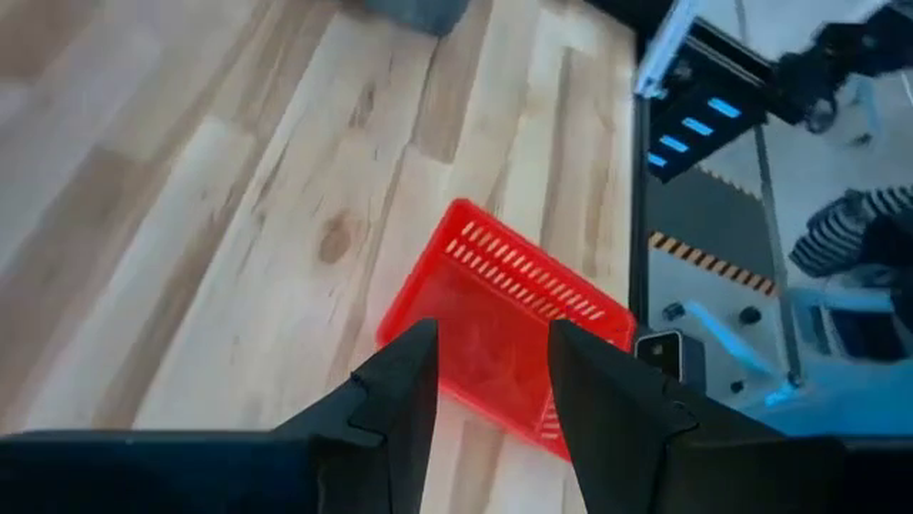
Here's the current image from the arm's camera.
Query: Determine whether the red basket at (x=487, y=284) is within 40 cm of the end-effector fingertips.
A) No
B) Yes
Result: B
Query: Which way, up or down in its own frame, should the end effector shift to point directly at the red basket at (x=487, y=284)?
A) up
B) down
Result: B
